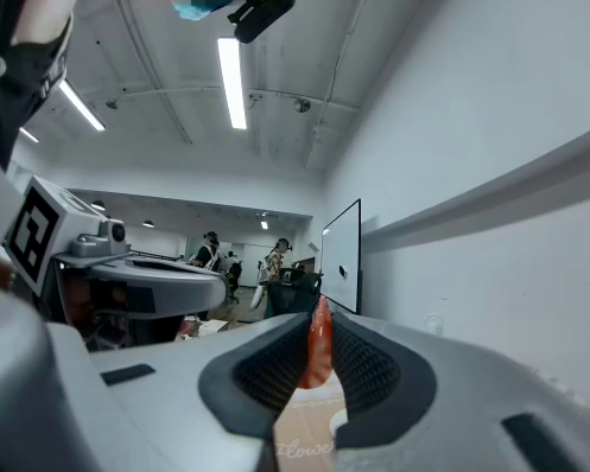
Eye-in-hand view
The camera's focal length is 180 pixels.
How far away from the viewer does the spot at pixel (423,249) sit? Don't use digits.
nine hundred ninety-six millimetres
closest to cam between the spot at pixel (209,327) and the spot at pixel (315,233)?
the spot at pixel (209,327)
Please compute the straight-line distance between the spot at pixel (315,233) and the spot at pixel (423,249). Don't use digits.
two thousand five hundred sixty-nine millimetres
What's the additional depth of the spot at pixel (233,91) compared with the spot at pixel (438,270)? Don't use digits.
seven hundred thirty millimetres
Checking: how far is the spot at pixel (450,227) from my camera right now? Don't use digits.
seven hundred seventy-two millimetres
how far the spot at pixel (450,227) from the spot at pixel (463,223)
Don't use digits.
ninety-one millimetres
Distance of the spot at pixel (463,223) from the lens? Don't use digits.
six hundred eighty-two millimetres
